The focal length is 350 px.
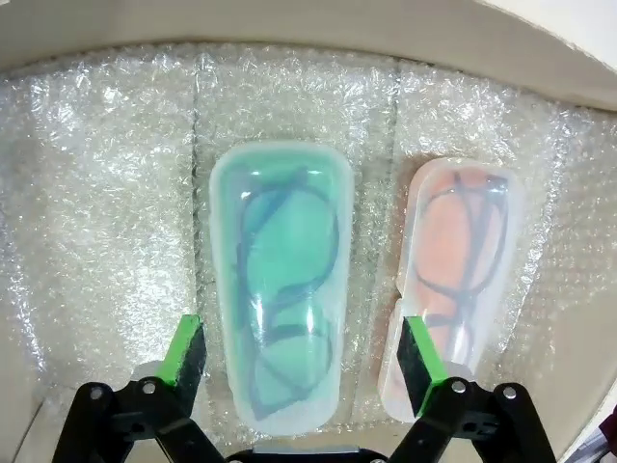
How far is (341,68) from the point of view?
147mm

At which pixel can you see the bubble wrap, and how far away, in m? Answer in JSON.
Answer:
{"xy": [106, 221], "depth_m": 0.156}

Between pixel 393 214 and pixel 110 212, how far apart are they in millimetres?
146

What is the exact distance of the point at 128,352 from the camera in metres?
0.18

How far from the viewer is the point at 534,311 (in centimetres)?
20.5

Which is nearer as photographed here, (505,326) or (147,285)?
(147,285)

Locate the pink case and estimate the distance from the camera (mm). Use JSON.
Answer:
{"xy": [464, 260], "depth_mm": 170}

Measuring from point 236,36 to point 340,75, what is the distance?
2.01 inches

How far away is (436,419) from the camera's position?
0.08m

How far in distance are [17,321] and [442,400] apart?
224mm

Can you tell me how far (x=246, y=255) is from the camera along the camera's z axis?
15.8cm

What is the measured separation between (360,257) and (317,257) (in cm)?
3.2

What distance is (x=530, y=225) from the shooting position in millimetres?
189

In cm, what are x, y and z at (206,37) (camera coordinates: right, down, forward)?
(-4.2, -8.3, 12.3)

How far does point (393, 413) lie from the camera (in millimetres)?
206

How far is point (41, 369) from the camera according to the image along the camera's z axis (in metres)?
0.17

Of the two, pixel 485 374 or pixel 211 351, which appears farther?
pixel 485 374

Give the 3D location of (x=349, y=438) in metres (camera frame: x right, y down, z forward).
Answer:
(0.030, 0.148, 0.229)

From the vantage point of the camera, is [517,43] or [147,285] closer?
[517,43]

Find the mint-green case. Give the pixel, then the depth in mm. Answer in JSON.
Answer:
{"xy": [280, 281], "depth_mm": 163}
